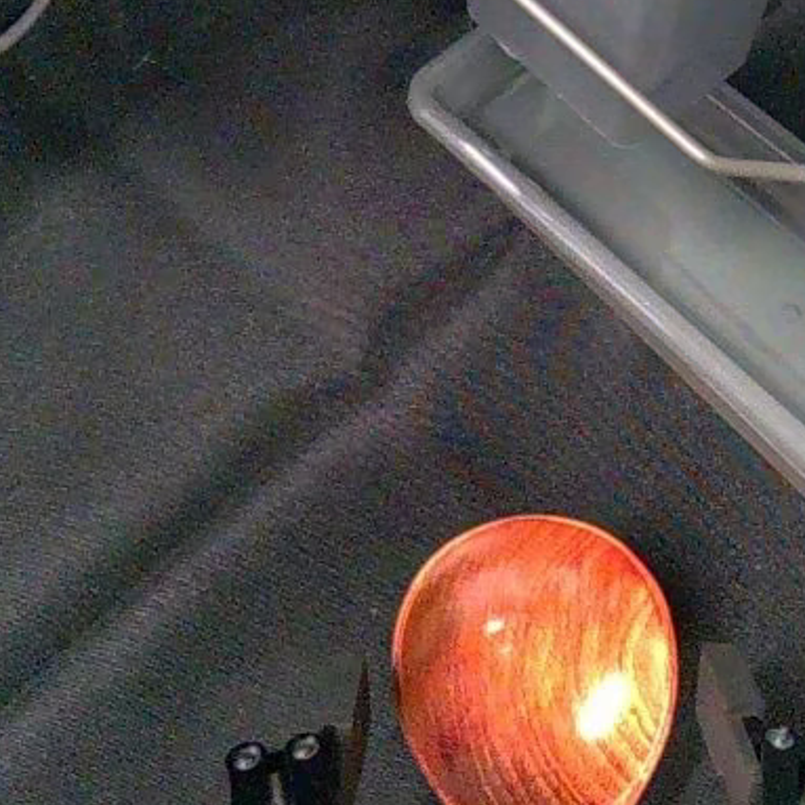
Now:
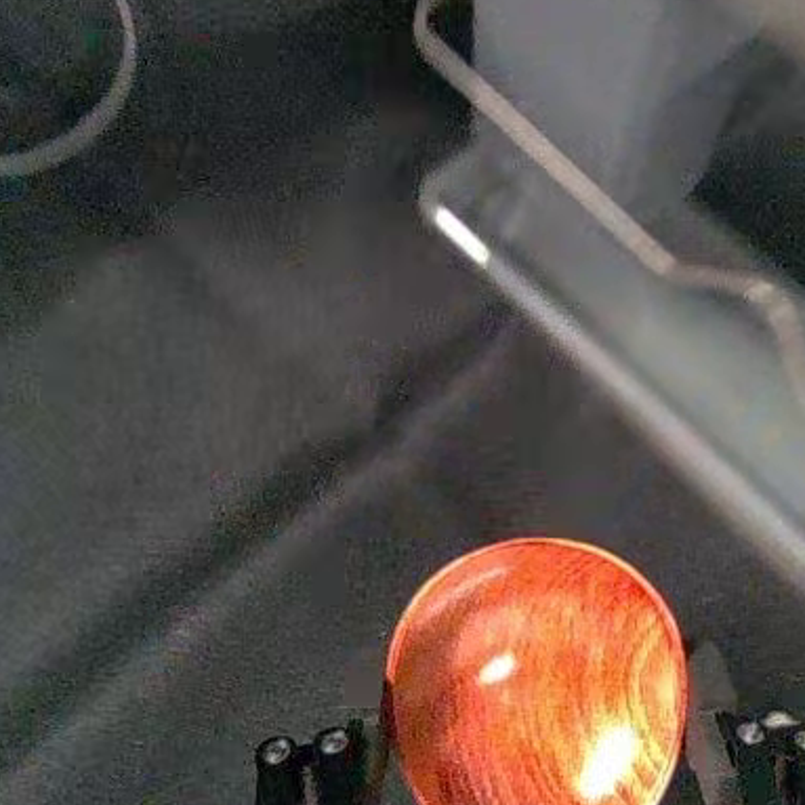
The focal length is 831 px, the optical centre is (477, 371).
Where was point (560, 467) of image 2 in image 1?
[578, 413]
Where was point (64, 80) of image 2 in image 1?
out of view
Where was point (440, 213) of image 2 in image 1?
[432, 116]
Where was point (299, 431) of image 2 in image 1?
[274, 377]
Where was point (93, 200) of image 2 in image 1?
[34, 115]
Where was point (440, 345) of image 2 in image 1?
[436, 272]
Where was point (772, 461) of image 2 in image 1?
out of view
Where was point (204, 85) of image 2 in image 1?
out of view
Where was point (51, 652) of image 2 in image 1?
out of view
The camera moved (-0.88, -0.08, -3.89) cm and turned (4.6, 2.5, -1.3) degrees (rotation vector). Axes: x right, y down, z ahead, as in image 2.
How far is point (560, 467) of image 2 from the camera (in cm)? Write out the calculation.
Match in image 1: (578, 413)
Lens distortion: small
With the camera's turn undone = (578, 413) rotated by (-4.6, -2.5, 1.3) degrees = (540, 482)
Shift in x = 540 − 560 = -20 px
Pixels from centre = 540 − 477 = 63 px
Depth = (focal length × move right − pixels from centre × move ahead) / shift = (831 × (-0.88) − 63 × (-3.89)) / (-20) = (-731.28 − (-245.07)) / (-20) = -486.21 / (-20) = 24.3 cm
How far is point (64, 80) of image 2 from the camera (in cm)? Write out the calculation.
Match in image 1: out of view, so can't triangulate
Depth ≈ 30.2 cm
